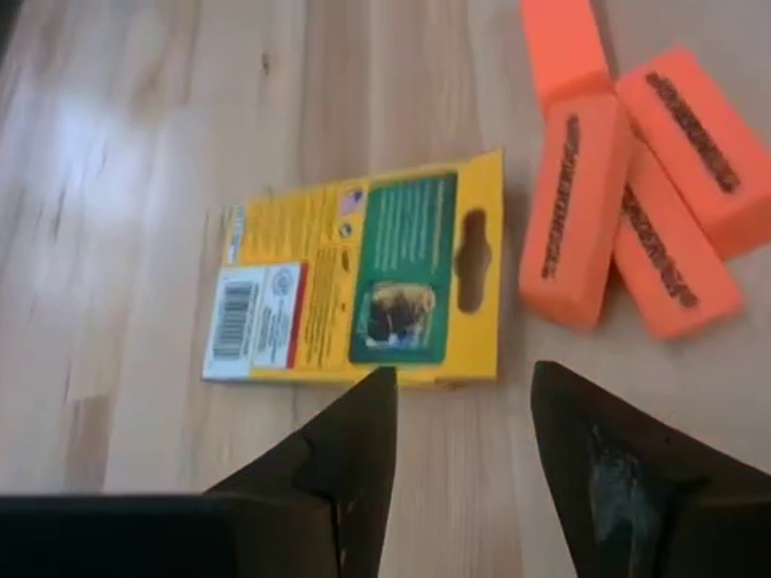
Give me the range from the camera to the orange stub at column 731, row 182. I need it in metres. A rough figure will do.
approx. 0.13 metres
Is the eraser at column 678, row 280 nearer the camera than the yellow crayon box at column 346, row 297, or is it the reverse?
the eraser
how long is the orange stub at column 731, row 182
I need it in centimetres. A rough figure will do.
approx. 6 centimetres
